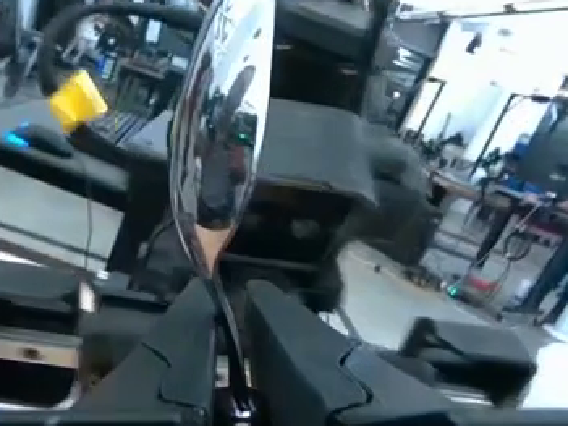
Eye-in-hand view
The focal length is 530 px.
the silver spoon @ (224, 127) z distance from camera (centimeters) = 9.6
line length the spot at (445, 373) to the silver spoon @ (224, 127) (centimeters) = 12.8
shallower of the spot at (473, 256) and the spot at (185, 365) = spot at (185, 365)
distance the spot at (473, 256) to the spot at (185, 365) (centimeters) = 523.9
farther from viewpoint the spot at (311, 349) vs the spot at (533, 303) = spot at (533, 303)
